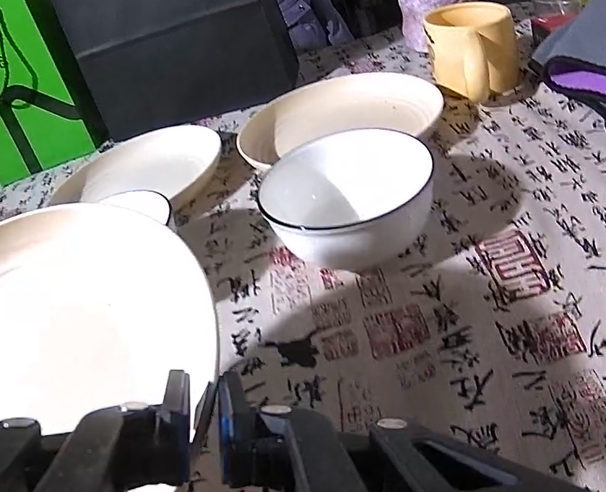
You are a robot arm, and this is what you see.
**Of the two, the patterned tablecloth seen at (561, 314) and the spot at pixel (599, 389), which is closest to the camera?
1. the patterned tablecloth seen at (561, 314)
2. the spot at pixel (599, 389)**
2. the spot at pixel (599, 389)

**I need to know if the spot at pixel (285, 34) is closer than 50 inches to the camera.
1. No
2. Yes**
2. Yes

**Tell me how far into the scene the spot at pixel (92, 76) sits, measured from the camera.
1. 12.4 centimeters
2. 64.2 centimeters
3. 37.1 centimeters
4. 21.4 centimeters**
2. 64.2 centimeters

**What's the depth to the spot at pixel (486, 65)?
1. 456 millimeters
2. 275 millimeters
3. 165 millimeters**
1. 456 millimeters

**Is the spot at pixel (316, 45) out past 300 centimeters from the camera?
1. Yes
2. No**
2. No

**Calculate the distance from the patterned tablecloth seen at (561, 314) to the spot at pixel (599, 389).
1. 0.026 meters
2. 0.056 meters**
2. 0.056 meters

